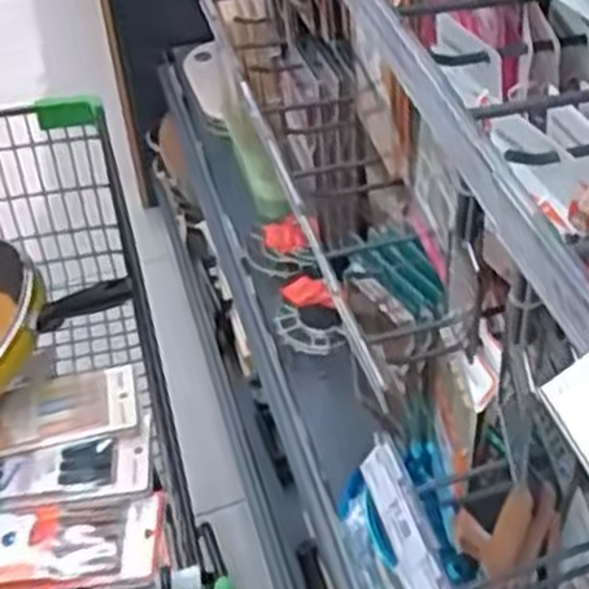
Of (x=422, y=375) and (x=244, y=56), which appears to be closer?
(x=422, y=375)

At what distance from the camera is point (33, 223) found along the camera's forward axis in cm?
142.0

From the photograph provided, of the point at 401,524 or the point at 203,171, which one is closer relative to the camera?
the point at 401,524

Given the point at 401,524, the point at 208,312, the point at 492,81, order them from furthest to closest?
the point at 208,312, the point at 401,524, the point at 492,81

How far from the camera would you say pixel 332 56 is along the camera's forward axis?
1.169 meters

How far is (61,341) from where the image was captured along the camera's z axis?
4.541ft

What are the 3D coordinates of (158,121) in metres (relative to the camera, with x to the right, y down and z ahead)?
(-0.288, -0.370, 2.051)

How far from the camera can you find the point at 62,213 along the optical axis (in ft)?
4.628

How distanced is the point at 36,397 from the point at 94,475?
0.150 m

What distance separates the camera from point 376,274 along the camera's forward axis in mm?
960

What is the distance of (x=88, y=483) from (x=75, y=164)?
423 millimetres

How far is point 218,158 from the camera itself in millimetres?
1820

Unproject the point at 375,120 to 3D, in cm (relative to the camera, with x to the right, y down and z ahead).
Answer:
(9.4, -20.2, 109.6)

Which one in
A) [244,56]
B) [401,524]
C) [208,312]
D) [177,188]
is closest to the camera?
[401,524]

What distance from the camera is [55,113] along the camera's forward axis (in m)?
1.274

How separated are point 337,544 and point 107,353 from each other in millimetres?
414

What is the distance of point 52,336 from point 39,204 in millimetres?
187

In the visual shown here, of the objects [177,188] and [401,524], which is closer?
[401,524]

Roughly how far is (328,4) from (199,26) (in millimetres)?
1096

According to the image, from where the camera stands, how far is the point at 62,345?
1.386 m

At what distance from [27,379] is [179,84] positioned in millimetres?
818

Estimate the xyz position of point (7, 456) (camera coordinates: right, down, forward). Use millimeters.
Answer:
(-354, 195, 1283)

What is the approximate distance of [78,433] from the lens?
4.263 ft
